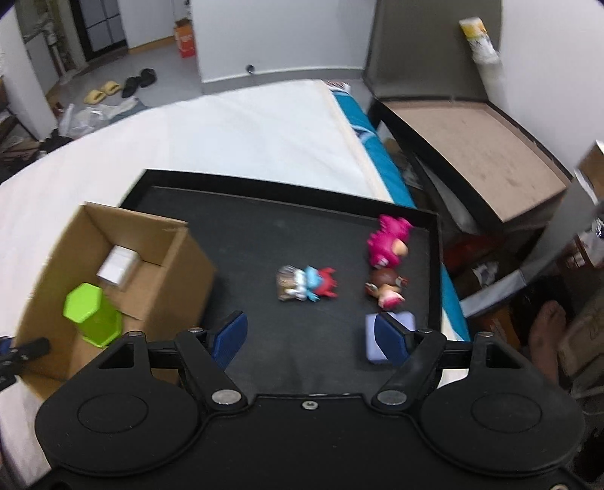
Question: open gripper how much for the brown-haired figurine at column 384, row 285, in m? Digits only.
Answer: 0.044

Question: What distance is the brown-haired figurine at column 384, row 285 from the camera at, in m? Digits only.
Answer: 0.278

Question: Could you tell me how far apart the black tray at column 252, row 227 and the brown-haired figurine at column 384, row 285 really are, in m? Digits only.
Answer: 0.170

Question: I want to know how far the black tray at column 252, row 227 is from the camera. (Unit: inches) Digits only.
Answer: 13.3

